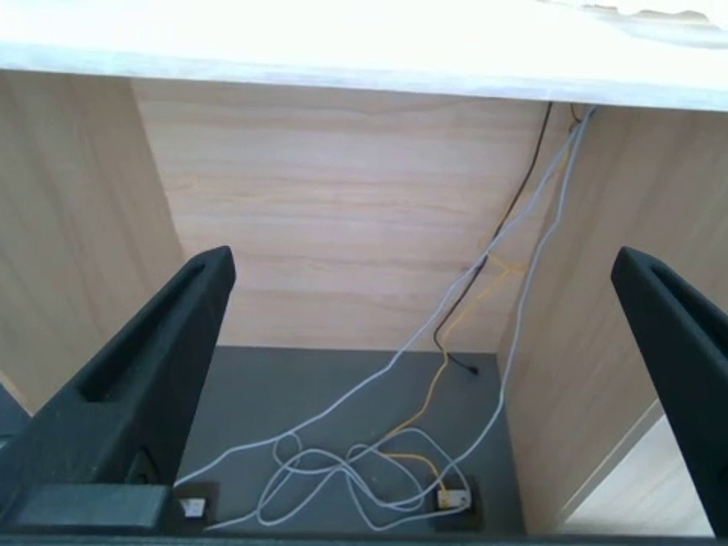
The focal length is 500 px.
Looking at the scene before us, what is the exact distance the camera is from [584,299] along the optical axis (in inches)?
31.74

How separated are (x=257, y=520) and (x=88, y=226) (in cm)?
67.4

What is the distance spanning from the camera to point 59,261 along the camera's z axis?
0.656 metres

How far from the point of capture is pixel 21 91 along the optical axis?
0.595m

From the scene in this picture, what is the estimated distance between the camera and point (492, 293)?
113.8 centimetres

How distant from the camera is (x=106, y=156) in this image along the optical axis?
0.778 m

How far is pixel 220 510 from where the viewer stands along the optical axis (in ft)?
3.469

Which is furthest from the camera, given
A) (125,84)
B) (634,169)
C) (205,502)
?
(205,502)

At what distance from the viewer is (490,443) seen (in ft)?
3.736

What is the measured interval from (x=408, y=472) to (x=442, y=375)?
0.832ft

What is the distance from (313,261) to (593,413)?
620 mm

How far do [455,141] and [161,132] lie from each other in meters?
0.506

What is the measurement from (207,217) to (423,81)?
81.0cm

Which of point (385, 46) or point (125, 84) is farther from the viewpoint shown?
point (125, 84)

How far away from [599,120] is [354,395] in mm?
790

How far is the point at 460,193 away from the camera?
3.138 ft

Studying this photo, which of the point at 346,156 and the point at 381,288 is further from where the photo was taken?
the point at 381,288

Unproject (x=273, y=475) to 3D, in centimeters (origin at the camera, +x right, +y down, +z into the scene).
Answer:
(-19.2, 43.6, 110.3)

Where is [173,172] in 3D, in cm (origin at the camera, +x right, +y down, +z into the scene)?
(-34.7, -18.4, 96.0)

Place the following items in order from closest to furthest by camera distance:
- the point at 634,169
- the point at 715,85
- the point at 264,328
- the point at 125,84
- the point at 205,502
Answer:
the point at 715,85, the point at 634,169, the point at 125,84, the point at 205,502, the point at 264,328

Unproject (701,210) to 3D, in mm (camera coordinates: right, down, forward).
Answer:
(367, -68, 538)

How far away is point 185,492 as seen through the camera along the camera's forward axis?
108.8 cm

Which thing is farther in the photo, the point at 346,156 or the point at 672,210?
the point at 346,156
